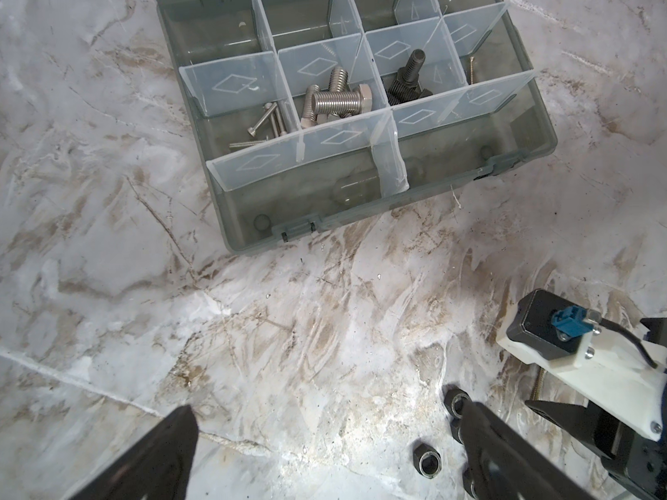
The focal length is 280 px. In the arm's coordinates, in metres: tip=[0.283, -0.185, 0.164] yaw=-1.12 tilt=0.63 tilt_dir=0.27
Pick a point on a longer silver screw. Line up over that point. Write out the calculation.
Longer silver screw: pixel (309, 117)
Going straight down, the gripper lands at: (303, 354)
Gap right in the picture ≈ 0.002 m
Gap up in the picture ≈ 0.195 m
Picture right, in the arm's axes = (cos(yaw), sin(yaw)) = (cos(-1.12), sin(-1.12)) = (0.436, -0.900)
Picture up, in the arm's axes = (-sin(yaw), cos(yaw)) = (0.900, 0.436)
Move = gap right * picture right + gap up * picture up = 0.002 * (0.436, -0.900) + 0.195 * (0.900, 0.436) = (0.176, 0.083) m
Goal = tip + move = (0.283, -0.185) + (0.176, 0.083) = (0.459, -0.102) m
Distance to move = sqrt(0.176^2 + 0.083^2) = 0.195 m
Lined up to begin with (within 0.02 m)? 0.195 >= 0.02, so no
